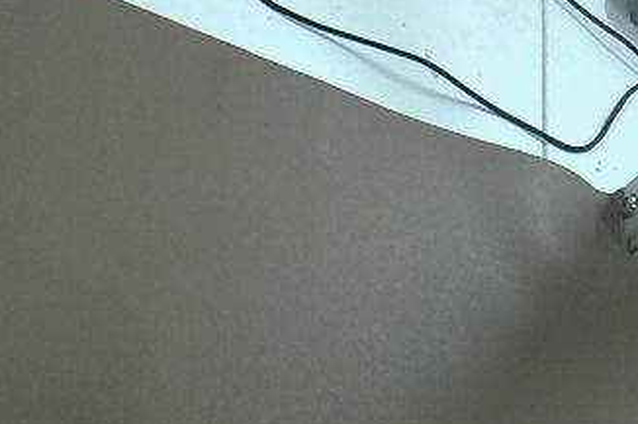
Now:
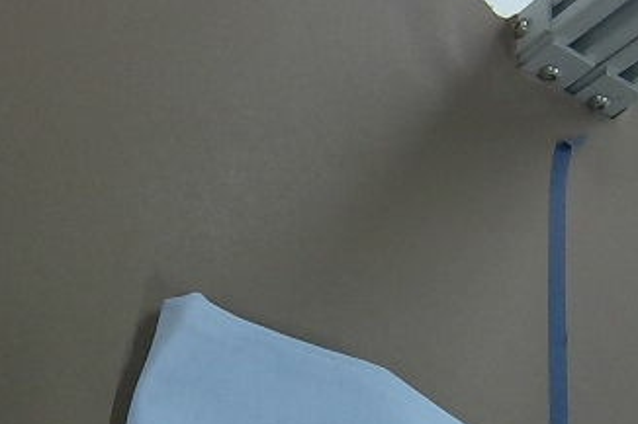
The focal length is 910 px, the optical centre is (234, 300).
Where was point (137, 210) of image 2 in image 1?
out of view
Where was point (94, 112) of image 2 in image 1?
[79, 375]
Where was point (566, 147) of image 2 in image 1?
out of view
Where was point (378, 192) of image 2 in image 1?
out of view
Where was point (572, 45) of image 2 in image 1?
out of view
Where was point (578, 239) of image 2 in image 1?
out of view
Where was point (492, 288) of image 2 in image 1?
out of view
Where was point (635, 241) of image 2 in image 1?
out of view
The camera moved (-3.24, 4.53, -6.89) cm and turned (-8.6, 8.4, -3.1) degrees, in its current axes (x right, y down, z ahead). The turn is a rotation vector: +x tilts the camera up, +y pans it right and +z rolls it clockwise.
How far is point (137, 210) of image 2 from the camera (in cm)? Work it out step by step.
Same point in image 1: out of view, so can't triangulate
Estimated depth: about 31.0 cm
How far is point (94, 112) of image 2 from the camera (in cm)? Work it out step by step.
Same point in image 1: (79, 375)
Lens distortion: small
Corrected for the turn = (79, 375) rotated by (8.6, -8.4, 3.1) degrees = (-63, 226)
Shift in x = -63 - 94 = -157 px
Pixels from centre = -63 - 234 = -297 px
Depth = (focal length * move right - pixels from centre * move ahead) / shift = (910 * (-3.24) - (-297) * (-6.89)) / (-157) = (-2948.4 - 2046.33) / (-157) = -4994.73 / (-157) = 31.8 cm
